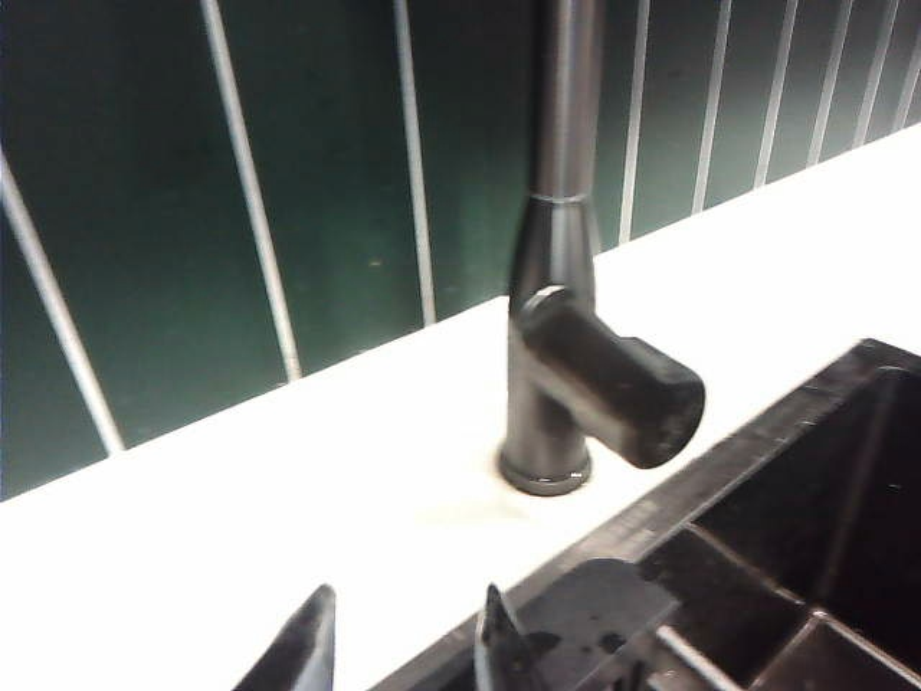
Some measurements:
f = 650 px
<question>Whether the faucet at (554, 288) is to the gripper's right.
A) No
B) Yes</question>
<answer>B</answer>
<question>Given the gripper's current pointing direction, how far ahead of the fingertips is the faucet at (554, 288)?
A) 17.4 cm
B) 48.7 cm
C) 34.5 cm
D) 24.5 cm</question>
<answer>A</answer>
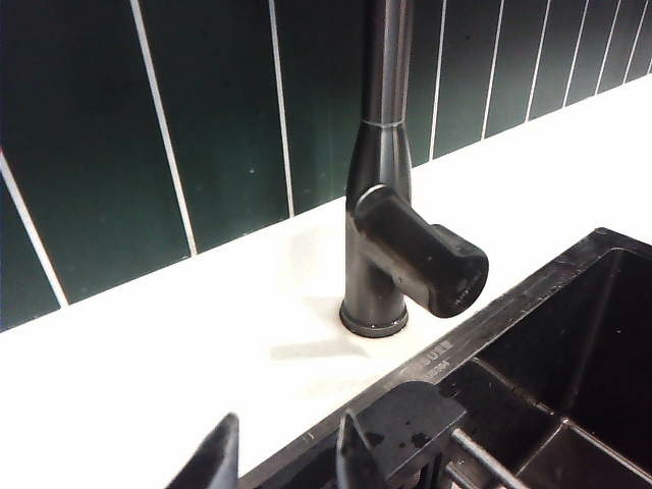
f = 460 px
<question>Whether the faucet at (382, 204) is to the gripper's right.
A) No
B) Yes</question>
<answer>B</answer>
<question>Given the gripper's current pointing direction, how far ahead of the fingertips is the faucet at (382, 204)?
A) 7.3 cm
B) 26.2 cm
C) 11.2 cm
D) 17.1 cm</question>
<answer>D</answer>
